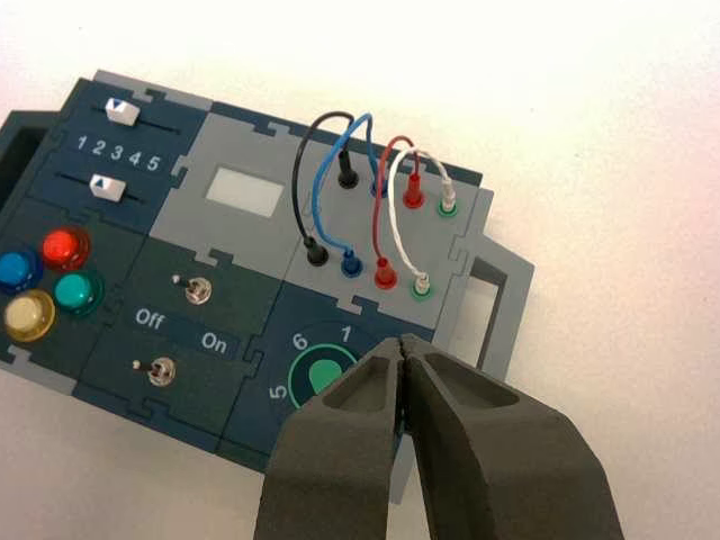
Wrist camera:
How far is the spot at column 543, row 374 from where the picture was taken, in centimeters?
about 35 centimeters

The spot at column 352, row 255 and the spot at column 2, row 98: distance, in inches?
about 17 inches

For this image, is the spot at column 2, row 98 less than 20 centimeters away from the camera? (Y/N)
N

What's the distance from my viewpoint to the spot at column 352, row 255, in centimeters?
about 29 centimeters

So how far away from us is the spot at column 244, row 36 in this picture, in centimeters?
about 47 centimeters

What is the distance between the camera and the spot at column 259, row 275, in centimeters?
about 31 centimeters

